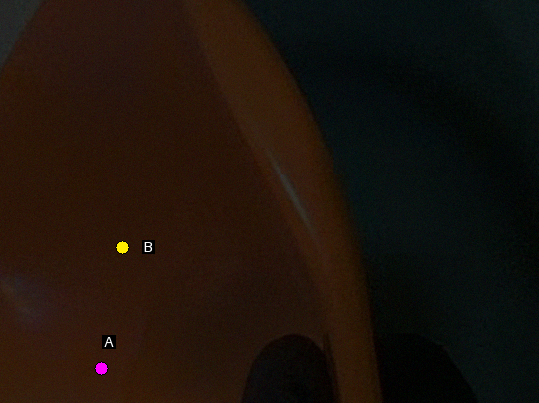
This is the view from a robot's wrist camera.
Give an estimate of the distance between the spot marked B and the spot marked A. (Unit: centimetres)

Looks like 4.0 centimetres.

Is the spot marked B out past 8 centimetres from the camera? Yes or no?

Yes.

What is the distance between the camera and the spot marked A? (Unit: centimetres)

Its depth is about 19.0 centimetres.

